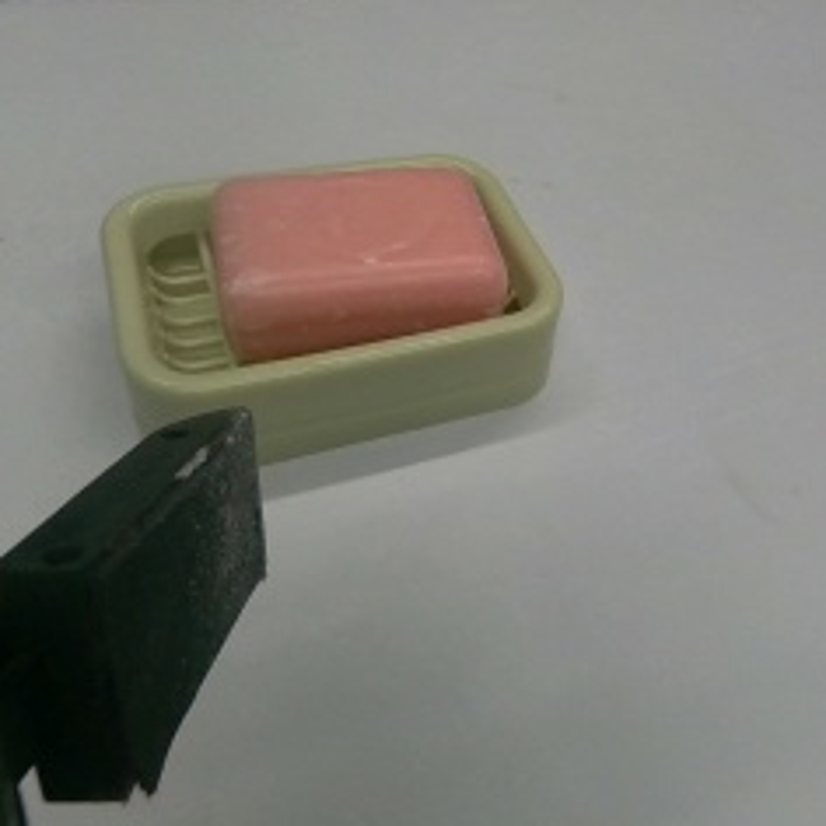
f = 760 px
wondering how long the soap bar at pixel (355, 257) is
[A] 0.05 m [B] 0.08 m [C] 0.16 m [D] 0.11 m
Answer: [B]
